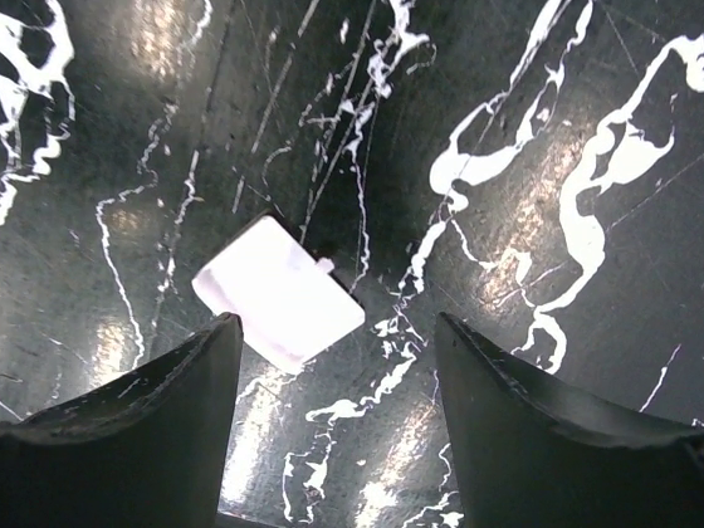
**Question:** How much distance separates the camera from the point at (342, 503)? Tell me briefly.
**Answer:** Close to 216 mm.

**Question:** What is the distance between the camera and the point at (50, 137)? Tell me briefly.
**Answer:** About 143 mm.

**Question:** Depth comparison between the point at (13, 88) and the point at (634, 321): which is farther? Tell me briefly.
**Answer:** It would be the point at (634, 321).

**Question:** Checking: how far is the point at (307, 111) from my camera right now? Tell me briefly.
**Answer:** The camera is 139 mm from the point at (307, 111).

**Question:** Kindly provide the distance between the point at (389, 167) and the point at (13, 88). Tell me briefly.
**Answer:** Roughly 109 mm.

